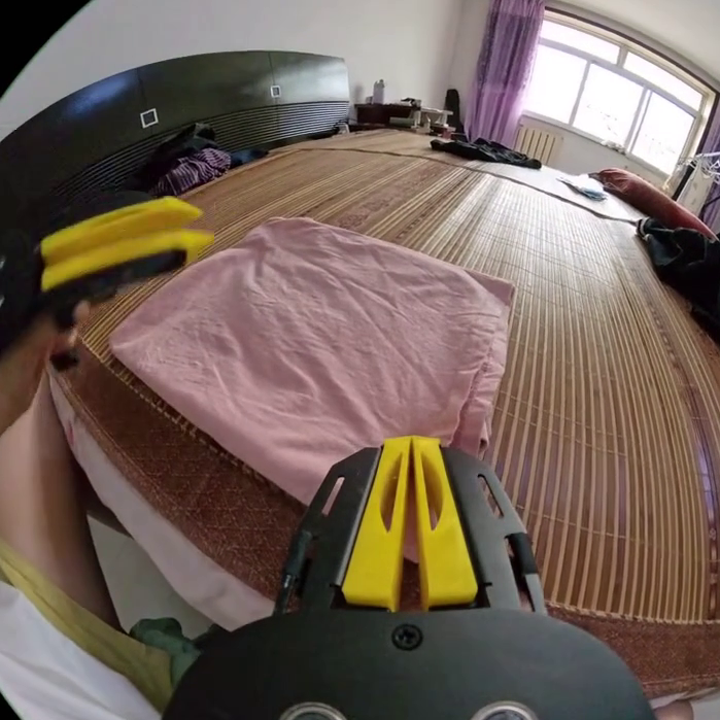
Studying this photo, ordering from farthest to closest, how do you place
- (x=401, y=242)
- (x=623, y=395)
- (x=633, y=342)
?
(x=401, y=242) → (x=633, y=342) → (x=623, y=395)

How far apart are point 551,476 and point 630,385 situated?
0.220m

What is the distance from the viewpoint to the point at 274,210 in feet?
2.216

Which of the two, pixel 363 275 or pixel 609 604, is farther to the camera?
pixel 363 275

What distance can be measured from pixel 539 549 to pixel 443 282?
343mm

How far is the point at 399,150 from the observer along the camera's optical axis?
1.227 m

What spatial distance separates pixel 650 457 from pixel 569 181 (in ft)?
5.496

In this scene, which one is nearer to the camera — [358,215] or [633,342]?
[633,342]

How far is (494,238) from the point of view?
1.856 ft

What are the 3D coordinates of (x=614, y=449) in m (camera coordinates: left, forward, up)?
(-0.285, 0.235, -0.092)

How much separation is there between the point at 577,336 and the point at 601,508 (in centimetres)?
26.6

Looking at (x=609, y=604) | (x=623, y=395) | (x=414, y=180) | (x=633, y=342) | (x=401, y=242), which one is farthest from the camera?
(x=414, y=180)

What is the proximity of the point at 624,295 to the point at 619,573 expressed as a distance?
570mm

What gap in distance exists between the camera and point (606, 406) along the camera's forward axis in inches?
10.84

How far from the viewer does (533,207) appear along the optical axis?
2.474 feet

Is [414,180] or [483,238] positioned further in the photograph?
[414,180]

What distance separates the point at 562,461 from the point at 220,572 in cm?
34.6

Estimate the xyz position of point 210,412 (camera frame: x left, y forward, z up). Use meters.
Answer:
(0.148, 0.267, -0.047)

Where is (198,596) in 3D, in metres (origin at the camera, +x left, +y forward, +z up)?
(0.187, 0.221, -0.238)

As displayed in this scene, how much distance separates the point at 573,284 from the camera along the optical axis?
46.0 centimetres

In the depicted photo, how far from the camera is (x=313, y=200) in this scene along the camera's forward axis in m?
0.712

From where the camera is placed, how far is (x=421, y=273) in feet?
1.314

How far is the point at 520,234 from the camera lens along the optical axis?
23.43 inches
